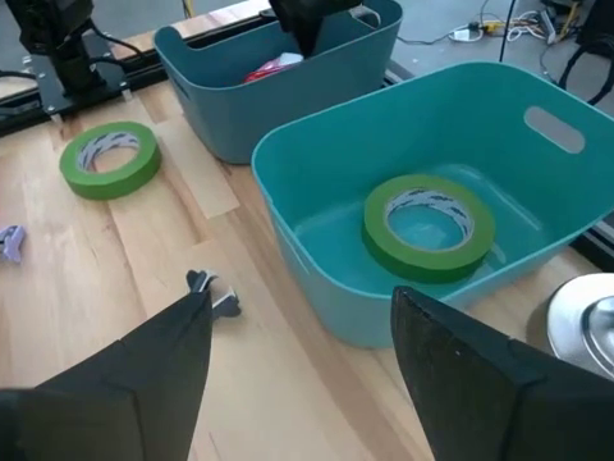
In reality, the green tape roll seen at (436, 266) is 12 centimeters wide.
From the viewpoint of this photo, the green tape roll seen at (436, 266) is 36 centimeters away.
